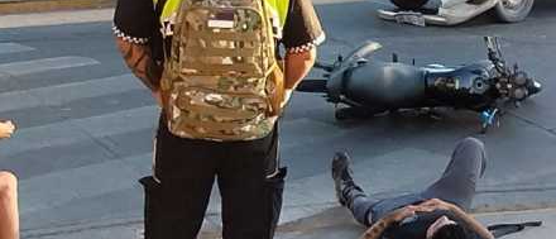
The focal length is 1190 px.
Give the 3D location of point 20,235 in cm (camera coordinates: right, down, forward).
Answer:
(-136, 62, 654)

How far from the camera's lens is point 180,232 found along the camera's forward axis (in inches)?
166

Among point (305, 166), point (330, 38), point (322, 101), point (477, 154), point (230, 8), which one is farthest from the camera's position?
point (330, 38)

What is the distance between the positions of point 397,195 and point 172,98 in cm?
335

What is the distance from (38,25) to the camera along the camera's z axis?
13.3 metres

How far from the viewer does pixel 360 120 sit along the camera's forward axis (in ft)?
29.6

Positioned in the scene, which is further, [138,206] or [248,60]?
[138,206]

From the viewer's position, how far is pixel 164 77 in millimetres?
4069

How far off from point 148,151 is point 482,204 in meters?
2.36

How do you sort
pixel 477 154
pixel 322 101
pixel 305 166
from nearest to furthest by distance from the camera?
pixel 477 154, pixel 305 166, pixel 322 101

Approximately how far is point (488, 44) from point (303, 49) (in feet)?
16.5

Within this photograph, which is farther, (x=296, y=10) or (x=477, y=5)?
(x=477, y=5)

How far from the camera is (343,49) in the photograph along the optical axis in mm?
11769

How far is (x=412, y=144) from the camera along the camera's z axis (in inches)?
331

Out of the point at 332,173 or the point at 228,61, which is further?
the point at 332,173

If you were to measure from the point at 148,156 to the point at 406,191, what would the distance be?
1808 mm

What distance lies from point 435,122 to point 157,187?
511cm

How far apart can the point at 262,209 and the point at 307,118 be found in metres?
5.03

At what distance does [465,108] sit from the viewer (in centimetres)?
883

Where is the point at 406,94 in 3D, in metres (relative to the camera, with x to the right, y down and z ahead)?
(0.94, -0.19, 8.76)

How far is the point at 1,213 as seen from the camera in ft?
17.5

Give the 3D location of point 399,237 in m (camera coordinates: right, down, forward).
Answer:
(0.55, 0.53, 5.37)

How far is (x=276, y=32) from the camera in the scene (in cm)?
407
